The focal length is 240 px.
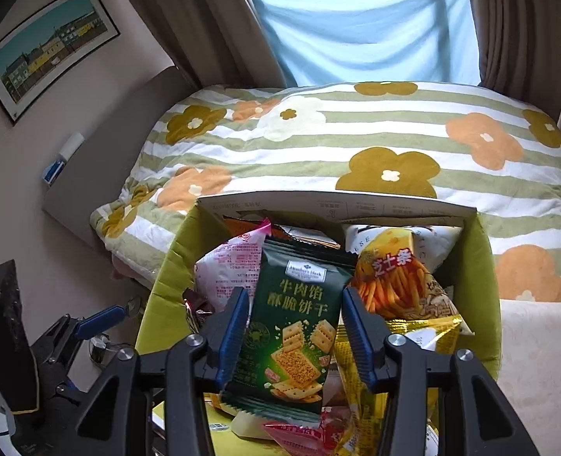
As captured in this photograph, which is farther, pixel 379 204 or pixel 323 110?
pixel 323 110

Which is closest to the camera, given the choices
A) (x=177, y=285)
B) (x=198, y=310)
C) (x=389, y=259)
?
(x=389, y=259)

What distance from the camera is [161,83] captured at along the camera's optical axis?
1.024 m

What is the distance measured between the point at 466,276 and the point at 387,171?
48.0 cm

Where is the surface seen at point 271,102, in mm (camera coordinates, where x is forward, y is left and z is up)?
(968, 45, 560)

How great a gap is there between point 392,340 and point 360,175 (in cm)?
57.4

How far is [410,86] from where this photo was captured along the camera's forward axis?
71.8 centimetres

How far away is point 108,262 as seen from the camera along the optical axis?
905 mm

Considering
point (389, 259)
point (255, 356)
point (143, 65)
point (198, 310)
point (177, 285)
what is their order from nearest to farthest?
point (255, 356) < point (389, 259) < point (198, 310) < point (177, 285) < point (143, 65)

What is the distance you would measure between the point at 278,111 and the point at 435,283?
91.2 cm

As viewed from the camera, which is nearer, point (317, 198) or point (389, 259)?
point (389, 259)

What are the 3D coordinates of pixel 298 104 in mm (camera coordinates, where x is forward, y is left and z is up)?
(868, -65, 496)

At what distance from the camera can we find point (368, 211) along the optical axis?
202mm

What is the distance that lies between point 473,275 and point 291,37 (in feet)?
4.385

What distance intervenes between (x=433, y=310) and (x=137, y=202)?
91.9 cm

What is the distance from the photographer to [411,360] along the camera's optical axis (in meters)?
0.058

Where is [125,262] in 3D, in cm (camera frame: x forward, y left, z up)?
(63.8, 49.4, -10.6)

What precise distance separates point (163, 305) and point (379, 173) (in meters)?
0.557

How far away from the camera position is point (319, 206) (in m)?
0.221

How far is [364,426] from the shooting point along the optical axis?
0.082 metres

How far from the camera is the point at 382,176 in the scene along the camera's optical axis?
1.848ft

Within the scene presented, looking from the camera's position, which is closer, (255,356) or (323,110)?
(255,356)

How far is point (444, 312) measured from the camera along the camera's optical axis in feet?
0.360
